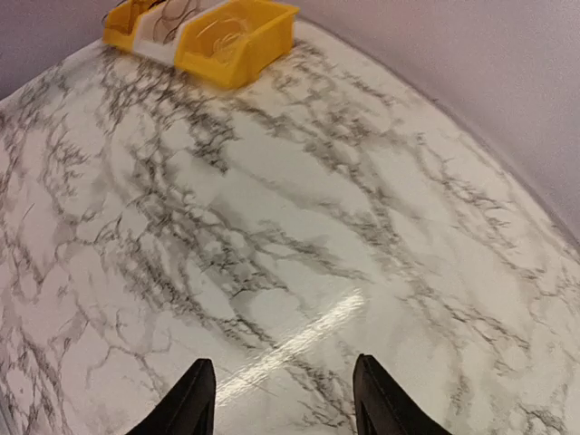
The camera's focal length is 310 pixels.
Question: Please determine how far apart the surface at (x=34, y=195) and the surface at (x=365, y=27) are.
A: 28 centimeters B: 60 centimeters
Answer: B: 60 centimeters

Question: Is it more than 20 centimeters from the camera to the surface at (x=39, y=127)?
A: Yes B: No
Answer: A: Yes

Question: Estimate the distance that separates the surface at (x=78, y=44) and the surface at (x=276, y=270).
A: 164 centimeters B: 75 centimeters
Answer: B: 75 centimeters

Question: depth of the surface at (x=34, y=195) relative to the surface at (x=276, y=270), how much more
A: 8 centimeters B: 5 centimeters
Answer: B: 5 centimeters

